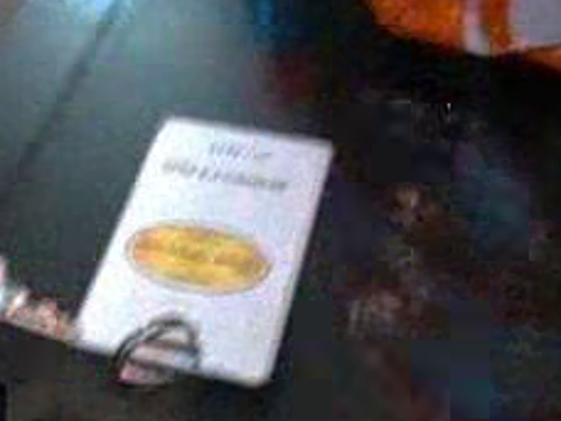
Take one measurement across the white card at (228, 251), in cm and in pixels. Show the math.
Real size ≈ 5.1 cm
Opposite edges: (118, 221), (298, 270)
Size in pixels = √((298 − 118)² + (270 − 221)²) = 187 px
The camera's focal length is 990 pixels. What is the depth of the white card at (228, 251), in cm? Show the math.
Distance from the camera = focal length × real size / size in pixels = 990 × 5.1 / 187 = 27.0 cm
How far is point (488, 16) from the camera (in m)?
0.28
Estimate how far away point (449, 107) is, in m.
0.29
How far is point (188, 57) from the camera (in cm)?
31.0
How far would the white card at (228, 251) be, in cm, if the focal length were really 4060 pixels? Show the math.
Distance from the camera = focal length × real size / size in pixels = 4060 × 5.1 / 187 = 110.7 cm
